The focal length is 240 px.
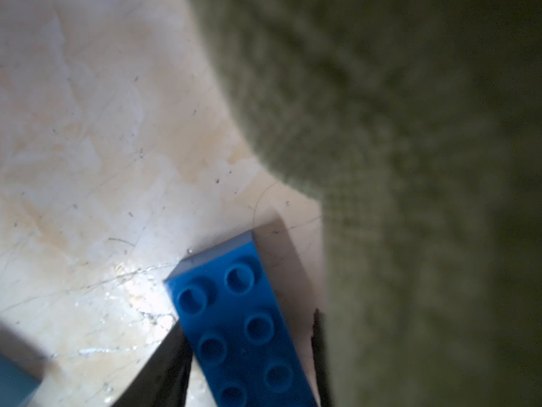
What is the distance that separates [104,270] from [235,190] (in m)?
0.061

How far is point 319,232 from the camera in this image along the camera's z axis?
0.101 metres

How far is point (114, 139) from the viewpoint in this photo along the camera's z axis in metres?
0.089

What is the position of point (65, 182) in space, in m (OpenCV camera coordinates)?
(-0.081, -0.008, 0.087)

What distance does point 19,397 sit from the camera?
0.274 feet

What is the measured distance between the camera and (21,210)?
8.6cm

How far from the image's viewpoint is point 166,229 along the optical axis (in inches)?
3.67

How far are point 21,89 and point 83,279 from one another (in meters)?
0.073

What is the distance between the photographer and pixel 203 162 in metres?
0.094

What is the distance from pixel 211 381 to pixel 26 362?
81 mm

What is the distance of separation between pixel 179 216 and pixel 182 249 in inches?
0.49

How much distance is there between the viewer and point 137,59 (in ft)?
0.289

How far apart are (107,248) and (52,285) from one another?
0.026 metres

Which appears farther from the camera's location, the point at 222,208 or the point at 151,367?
the point at 222,208

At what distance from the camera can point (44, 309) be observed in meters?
0.089

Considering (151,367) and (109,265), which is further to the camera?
(109,265)

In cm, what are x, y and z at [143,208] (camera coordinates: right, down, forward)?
(-5.1, 0.2, 9.2)

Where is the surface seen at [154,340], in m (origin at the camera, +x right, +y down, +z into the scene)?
(-0.048, 0.052, 0.096)

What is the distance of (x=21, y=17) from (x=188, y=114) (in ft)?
0.235

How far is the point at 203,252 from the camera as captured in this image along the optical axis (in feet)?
0.303
